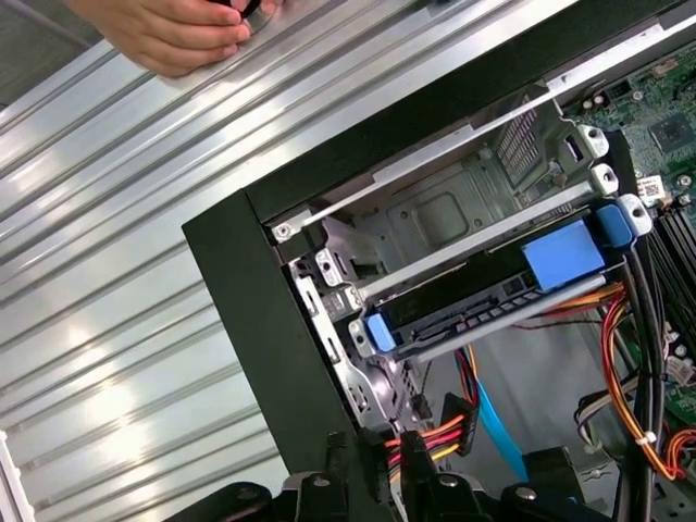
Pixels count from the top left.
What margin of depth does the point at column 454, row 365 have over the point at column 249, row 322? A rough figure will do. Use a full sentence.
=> Along the optical axis, the point at column 454, row 365 is offset behind the point at column 249, row 322 by 0.15 m.
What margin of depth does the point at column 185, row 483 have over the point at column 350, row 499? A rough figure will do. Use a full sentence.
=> Along the optical axis, the point at column 185, row 483 is offset behind the point at column 350, row 499 by 0.21 m.
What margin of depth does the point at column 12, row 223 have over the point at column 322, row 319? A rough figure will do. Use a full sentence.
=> Along the optical axis, the point at column 12, row 223 is offset behind the point at column 322, row 319 by 0.24 m.
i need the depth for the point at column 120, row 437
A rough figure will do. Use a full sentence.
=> The camera sees the point at column 120, row 437 at a depth of 0.40 m.
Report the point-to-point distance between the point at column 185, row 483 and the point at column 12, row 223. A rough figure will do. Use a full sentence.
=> The distance of the point at column 185, row 483 from the point at column 12, row 223 is about 0.31 m.
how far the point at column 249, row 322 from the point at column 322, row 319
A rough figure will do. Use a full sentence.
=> The real-world distance between the point at column 249, row 322 and the point at column 322, row 319 is approximately 0.03 m.
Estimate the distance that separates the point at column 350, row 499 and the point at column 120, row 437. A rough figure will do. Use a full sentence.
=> The point at column 350, row 499 and the point at column 120, row 437 sit about 0.32 m from each other.
